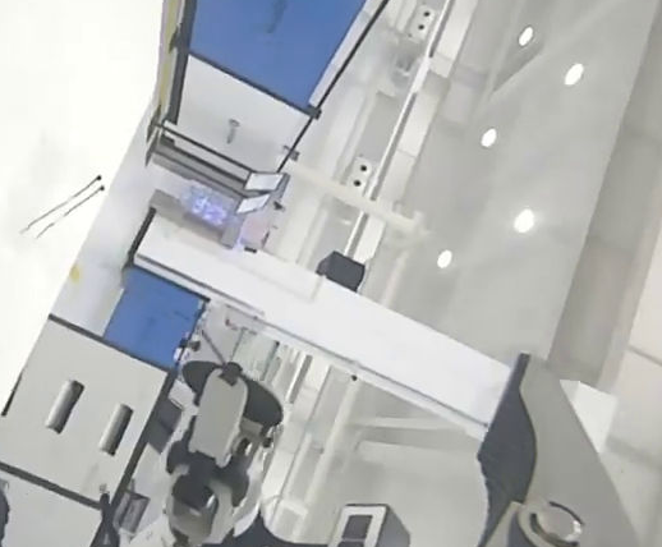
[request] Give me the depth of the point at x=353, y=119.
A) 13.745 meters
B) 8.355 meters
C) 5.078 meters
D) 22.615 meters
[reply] C)
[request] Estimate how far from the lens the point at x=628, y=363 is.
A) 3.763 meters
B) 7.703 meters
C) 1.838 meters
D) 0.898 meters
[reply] A)
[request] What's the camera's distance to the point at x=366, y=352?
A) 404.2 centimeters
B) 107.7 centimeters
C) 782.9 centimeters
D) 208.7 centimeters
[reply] A)
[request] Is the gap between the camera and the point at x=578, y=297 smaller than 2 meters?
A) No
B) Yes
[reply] A)
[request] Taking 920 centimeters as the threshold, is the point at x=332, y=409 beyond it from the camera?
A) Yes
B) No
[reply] B)
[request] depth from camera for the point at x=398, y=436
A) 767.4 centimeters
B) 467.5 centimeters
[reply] B)
